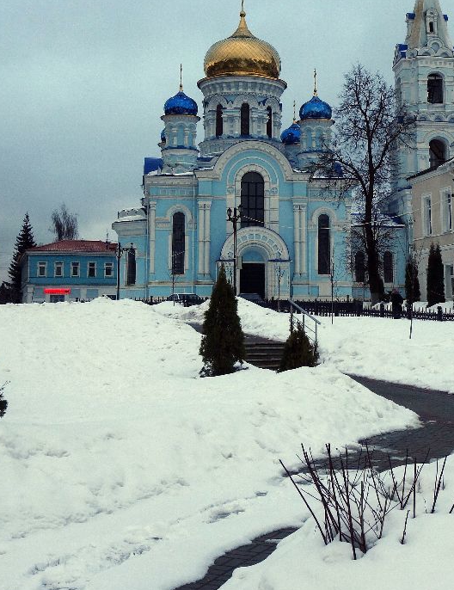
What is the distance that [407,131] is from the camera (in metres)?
48.3

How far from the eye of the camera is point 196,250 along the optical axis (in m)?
44.9

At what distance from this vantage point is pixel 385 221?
47.0m

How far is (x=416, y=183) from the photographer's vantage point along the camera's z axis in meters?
42.4

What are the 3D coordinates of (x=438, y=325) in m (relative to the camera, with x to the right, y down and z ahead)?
(7.12, 1.02, 23.06)

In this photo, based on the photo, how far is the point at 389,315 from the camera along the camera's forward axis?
1218 inches

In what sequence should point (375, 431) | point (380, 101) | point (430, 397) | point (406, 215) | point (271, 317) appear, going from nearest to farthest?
point (375, 431)
point (430, 397)
point (271, 317)
point (380, 101)
point (406, 215)

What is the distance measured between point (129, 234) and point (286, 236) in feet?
34.2

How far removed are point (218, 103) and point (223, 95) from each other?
0.65 meters

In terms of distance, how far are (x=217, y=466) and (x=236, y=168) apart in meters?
39.5

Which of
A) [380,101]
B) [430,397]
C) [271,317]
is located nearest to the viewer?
[430,397]

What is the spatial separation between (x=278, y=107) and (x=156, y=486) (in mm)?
45638

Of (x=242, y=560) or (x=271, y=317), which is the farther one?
(x=271, y=317)

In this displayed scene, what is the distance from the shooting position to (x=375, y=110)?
37.3 m

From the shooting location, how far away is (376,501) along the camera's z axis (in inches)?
187

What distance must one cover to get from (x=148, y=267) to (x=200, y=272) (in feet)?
13.5

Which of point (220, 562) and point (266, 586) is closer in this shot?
point (266, 586)

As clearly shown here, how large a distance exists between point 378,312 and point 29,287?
139 ft

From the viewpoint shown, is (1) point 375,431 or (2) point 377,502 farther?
(1) point 375,431

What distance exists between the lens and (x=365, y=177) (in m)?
37.9

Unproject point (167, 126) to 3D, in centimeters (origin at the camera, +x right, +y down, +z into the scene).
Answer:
(-402, -1157, 4900)

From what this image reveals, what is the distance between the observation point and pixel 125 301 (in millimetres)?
25419

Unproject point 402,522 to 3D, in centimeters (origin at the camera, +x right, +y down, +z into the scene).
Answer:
(110, 142, 428)
